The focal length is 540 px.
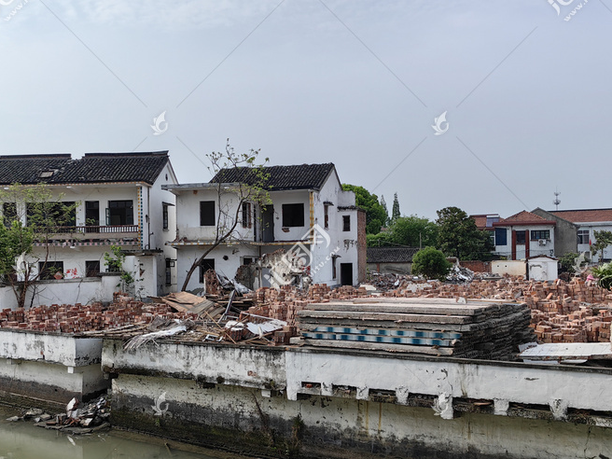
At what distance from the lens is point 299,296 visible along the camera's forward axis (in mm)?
16184

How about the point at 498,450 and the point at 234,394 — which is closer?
the point at 498,450

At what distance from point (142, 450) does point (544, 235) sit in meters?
41.4

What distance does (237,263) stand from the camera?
23.6 meters

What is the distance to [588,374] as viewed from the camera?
6858mm

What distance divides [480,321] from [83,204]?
21.2 metres

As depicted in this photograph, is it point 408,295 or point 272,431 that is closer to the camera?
point 272,431

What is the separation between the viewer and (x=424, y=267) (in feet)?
101

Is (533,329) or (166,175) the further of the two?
(166,175)

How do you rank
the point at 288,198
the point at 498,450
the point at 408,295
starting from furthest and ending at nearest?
the point at 288,198 → the point at 408,295 → the point at 498,450

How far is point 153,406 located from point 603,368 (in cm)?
817

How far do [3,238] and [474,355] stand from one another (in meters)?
16.7

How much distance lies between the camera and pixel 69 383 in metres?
12.2

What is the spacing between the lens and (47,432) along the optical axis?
1123 centimetres

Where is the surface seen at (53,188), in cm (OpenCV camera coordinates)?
(-1150, -182, 2451)

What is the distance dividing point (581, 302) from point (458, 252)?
89.4 ft

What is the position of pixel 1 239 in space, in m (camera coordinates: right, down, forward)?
(-10.45, 0.35, 18.33)

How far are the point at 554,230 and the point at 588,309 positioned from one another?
3567cm

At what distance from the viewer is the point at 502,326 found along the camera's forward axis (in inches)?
352

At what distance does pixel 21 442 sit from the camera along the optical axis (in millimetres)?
10848

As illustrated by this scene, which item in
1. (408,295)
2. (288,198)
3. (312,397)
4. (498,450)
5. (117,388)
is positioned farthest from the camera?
(288,198)

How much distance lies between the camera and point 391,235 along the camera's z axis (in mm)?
52702

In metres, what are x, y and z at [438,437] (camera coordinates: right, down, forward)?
(2.02, 3.18, 8.06)
